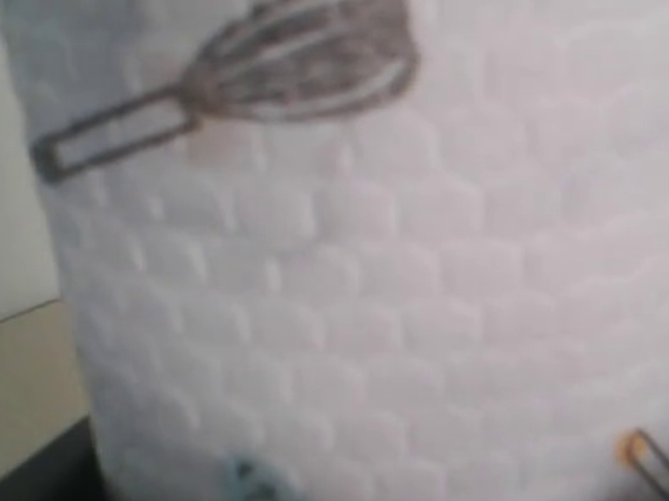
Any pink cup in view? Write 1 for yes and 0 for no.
0
